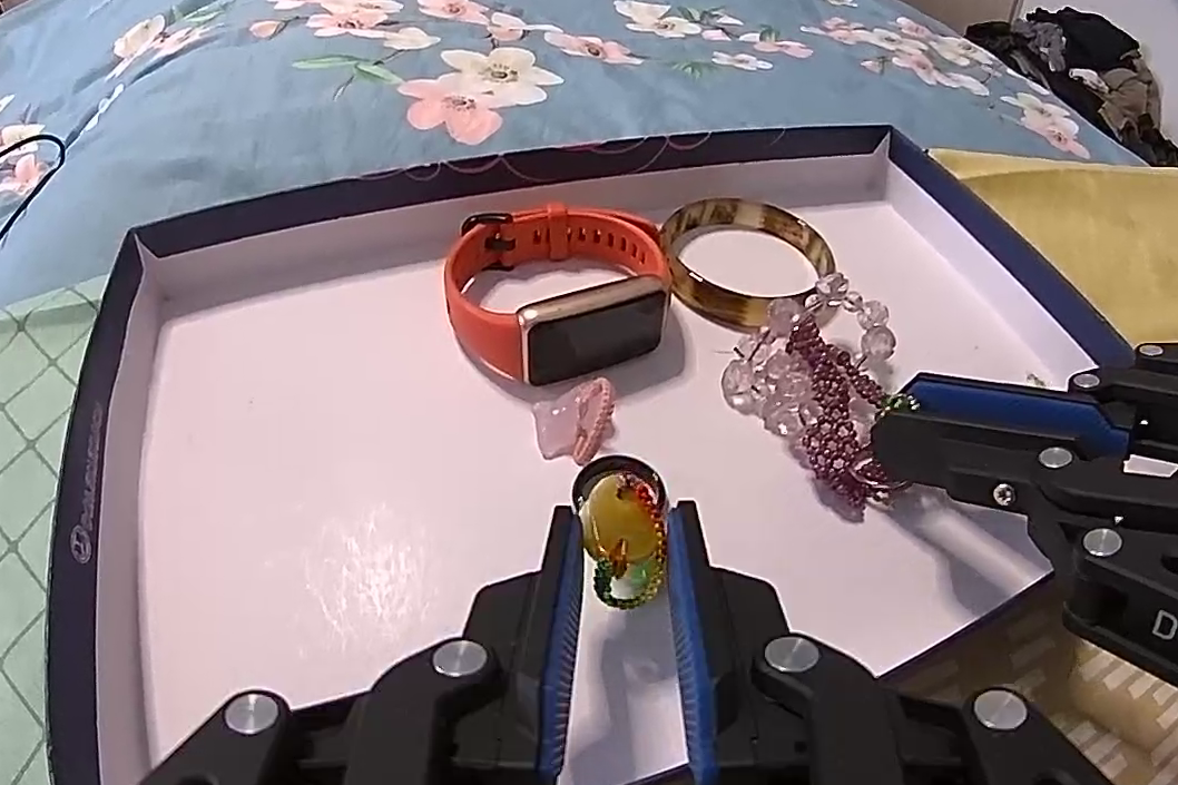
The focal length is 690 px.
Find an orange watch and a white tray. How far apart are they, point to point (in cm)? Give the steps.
Orange watch: pixel (579, 333), depth ≈ 18.0 cm
White tray: pixel (294, 494), depth ≈ 15.6 cm
Offset in the image plane ≈ 8.2 cm
Depth offset = 18.0 − 15.6 = 2.4 cm
Total distance = √(offset in the image plane² + depth offset²) = √(8.2² + 2.4²) = 8.5 cm
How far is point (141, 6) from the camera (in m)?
0.614
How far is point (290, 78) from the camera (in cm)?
41.9
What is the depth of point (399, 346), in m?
0.195
